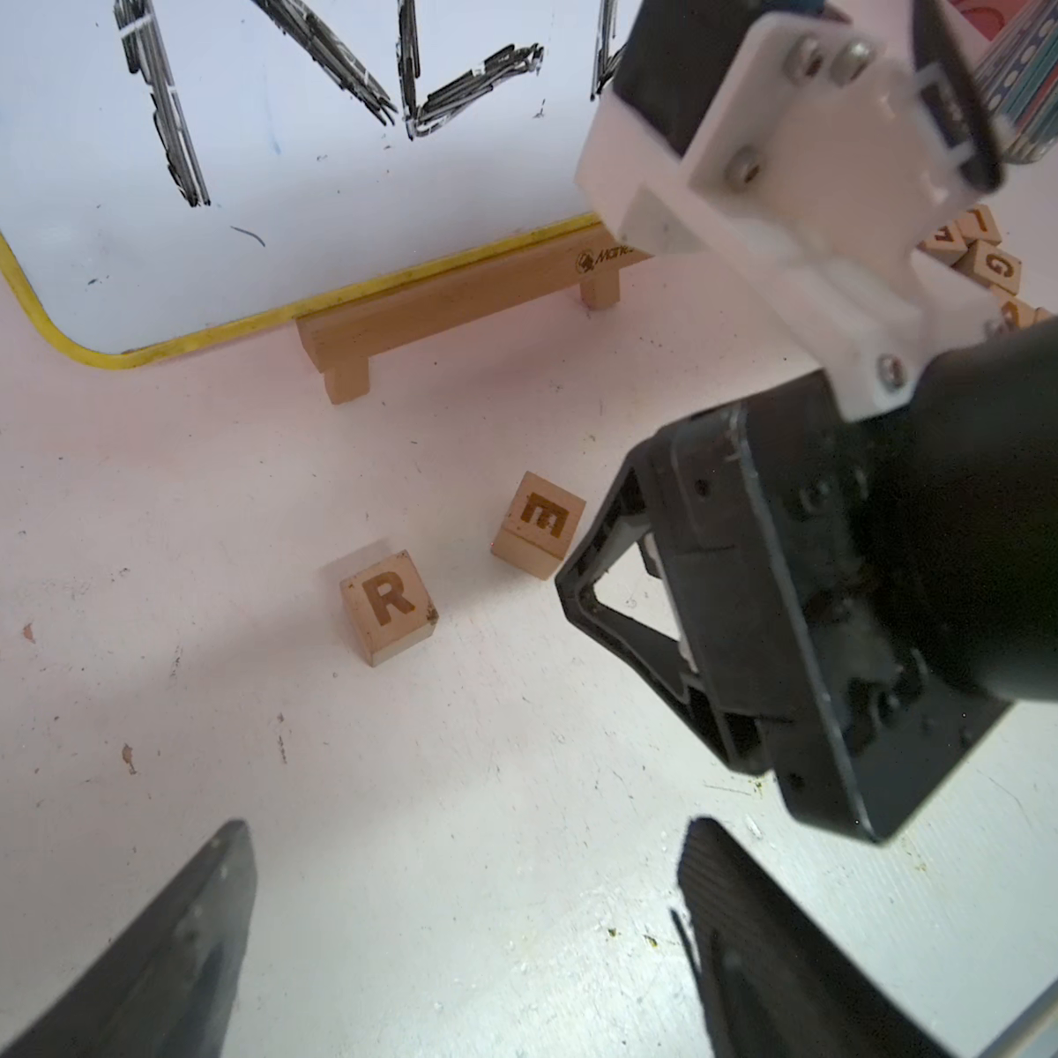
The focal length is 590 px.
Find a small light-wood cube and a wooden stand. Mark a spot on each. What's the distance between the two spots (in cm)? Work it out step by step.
Small light-wood cube: pixel (391, 611), depth ≈ 22.8 cm
Wooden stand: pixel (374, 324), depth ≈ 24.2 cm
Difference across the image ≈ 10.8 cm
Depth difference = 24.2 - 22.8 = 1.4 cm
Total distance = √(difference across the image² + depth difference²) = √(10.8² + 1.4²) = 10.9 cm
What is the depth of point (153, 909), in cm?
7.4
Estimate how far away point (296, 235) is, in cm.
23.0
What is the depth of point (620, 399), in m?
0.317
